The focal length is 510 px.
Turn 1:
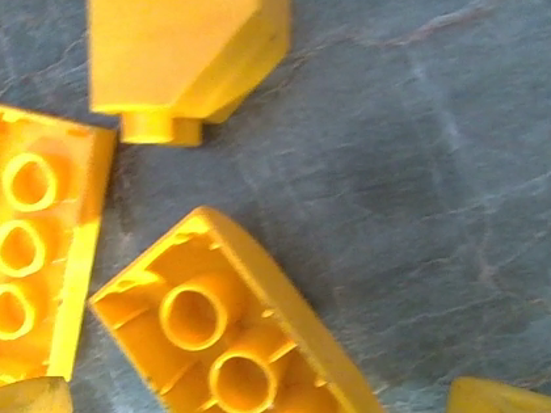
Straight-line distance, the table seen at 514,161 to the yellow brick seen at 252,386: 7.0 cm.
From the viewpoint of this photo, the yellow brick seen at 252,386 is 10.2 cm away.
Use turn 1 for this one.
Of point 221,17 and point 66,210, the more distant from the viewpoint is point 66,210.
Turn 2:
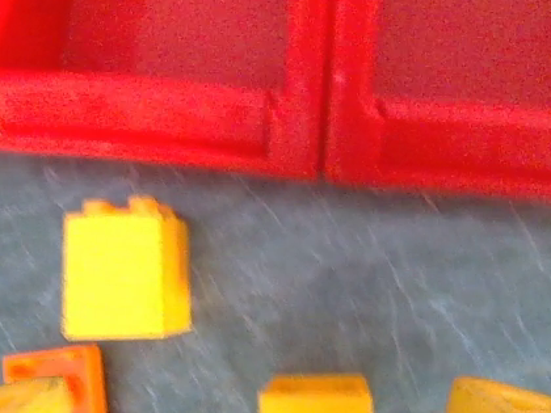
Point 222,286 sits 18.3 cm from the camera.
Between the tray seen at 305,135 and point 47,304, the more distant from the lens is point 47,304.
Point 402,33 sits 18.9 cm from the camera.
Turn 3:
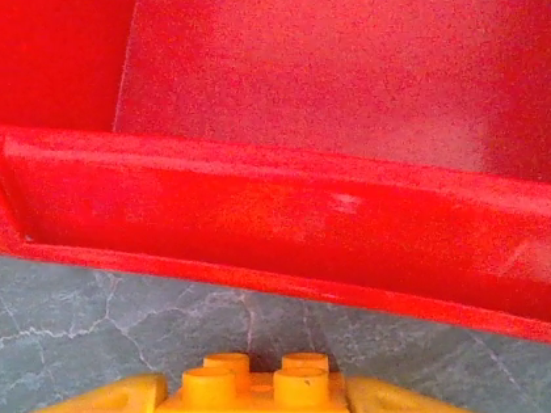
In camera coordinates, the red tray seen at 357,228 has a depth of 7.2 cm.
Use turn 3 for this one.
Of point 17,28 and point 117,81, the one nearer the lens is point 17,28.
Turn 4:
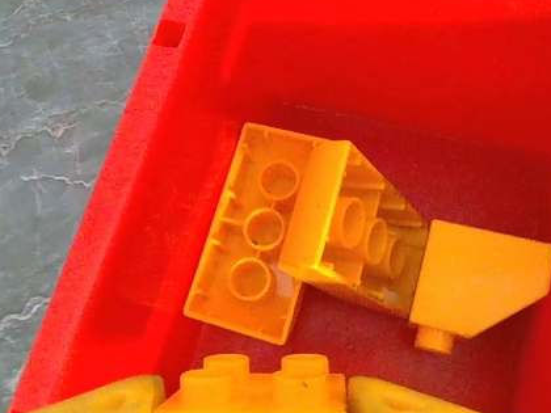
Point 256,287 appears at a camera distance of 15.2 cm.
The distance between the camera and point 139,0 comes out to 21.7 cm.
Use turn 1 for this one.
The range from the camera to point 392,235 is 11.3 cm.
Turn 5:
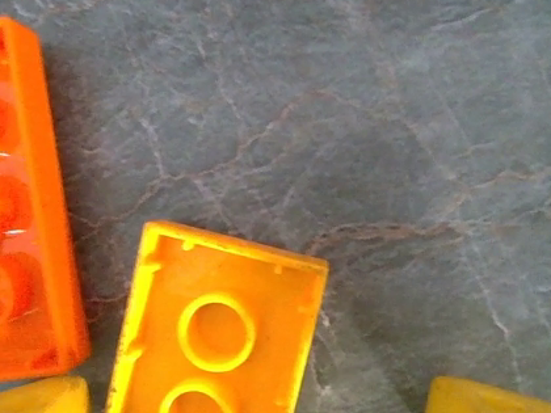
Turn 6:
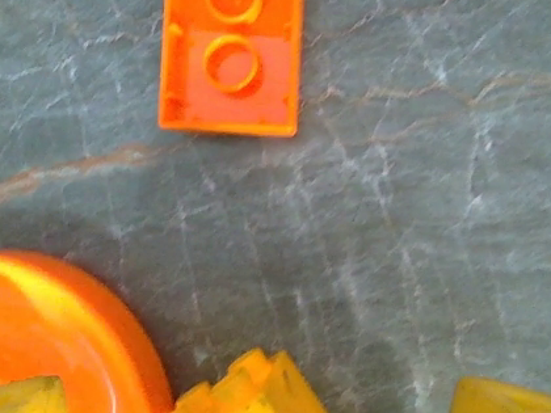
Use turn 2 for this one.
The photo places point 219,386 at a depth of 17.8 cm.
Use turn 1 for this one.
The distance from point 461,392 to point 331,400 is 2.7 cm.
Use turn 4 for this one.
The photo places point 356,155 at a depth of 12.5 cm.
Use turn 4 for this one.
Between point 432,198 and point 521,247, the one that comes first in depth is point 521,247.
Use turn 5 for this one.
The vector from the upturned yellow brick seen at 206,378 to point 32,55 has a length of 6.7 cm.
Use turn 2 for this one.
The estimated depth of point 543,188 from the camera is 14.5 cm.
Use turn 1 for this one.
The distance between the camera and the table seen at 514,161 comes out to 10.7 cm.
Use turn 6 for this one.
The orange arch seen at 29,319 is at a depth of 12.8 cm.
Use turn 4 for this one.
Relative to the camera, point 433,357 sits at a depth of 16.1 cm.
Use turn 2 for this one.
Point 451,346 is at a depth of 17.1 cm.
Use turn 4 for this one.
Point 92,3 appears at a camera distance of 22.0 cm.
